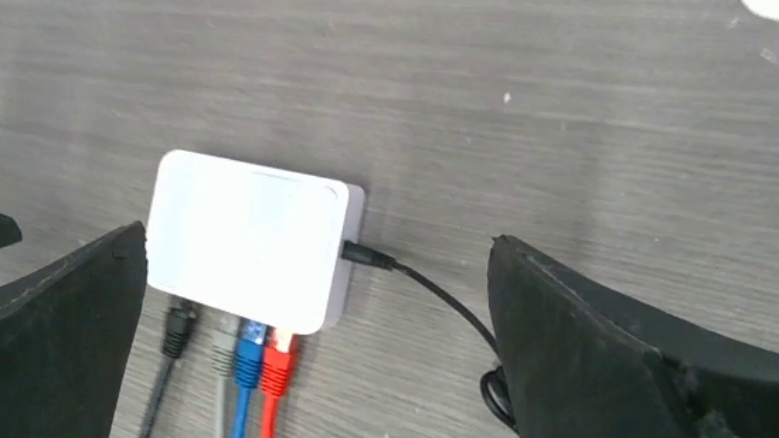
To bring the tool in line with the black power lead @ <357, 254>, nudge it right.
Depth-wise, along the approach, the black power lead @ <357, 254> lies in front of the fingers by 2.4 inches.
